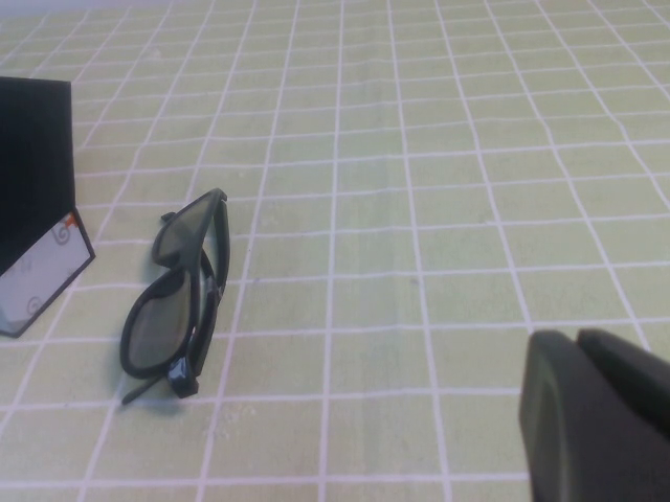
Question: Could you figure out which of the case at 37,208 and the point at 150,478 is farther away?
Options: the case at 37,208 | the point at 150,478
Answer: the case at 37,208

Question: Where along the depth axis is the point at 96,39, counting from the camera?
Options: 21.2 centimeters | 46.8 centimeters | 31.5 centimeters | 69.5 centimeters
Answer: 69.5 centimeters

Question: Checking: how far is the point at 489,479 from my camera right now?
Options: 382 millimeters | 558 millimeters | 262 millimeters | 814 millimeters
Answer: 262 millimeters

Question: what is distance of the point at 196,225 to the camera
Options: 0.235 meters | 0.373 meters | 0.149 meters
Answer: 0.373 meters

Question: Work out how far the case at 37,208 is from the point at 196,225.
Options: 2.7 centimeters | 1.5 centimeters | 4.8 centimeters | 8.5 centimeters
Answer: 8.5 centimeters

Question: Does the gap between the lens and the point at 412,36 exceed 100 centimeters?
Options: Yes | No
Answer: No

